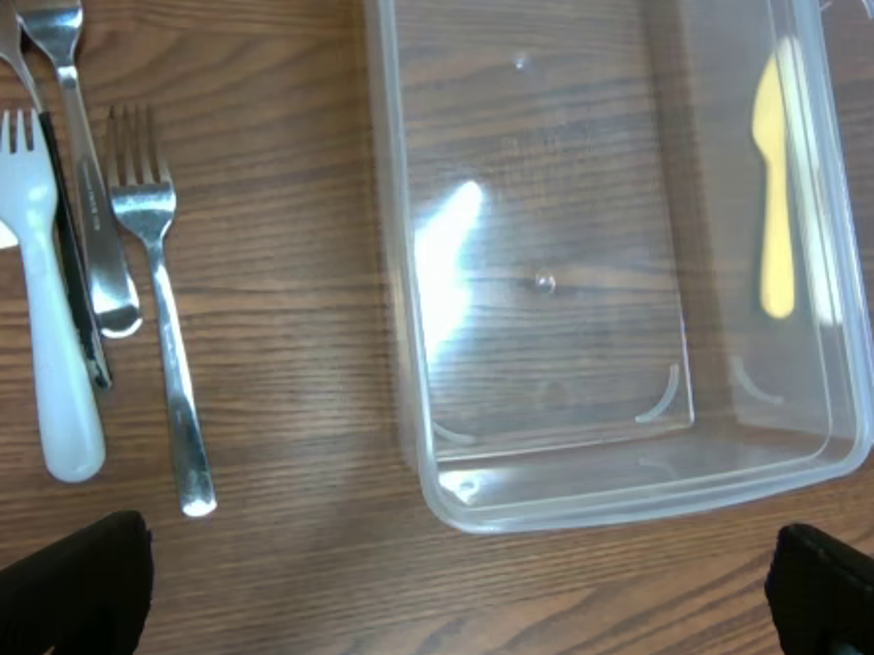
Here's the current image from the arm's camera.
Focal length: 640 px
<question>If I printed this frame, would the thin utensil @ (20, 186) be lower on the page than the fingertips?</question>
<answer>no</answer>
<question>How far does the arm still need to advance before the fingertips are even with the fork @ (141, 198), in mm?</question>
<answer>about 196 mm</answer>
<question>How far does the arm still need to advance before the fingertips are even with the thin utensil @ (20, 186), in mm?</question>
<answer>about 184 mm</answer>
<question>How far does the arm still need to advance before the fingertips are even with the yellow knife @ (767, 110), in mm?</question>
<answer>about 232 mm</answer>
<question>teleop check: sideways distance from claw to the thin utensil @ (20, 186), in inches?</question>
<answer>left 7.1 in</answer>
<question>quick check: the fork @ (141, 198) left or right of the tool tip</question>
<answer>left</answer>
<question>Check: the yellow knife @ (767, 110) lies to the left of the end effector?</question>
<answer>no</answer>
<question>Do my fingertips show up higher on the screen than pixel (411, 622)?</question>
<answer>yes</answer>
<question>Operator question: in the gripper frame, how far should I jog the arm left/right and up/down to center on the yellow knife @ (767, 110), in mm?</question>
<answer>right 140 mm and up 31 mm</answer>
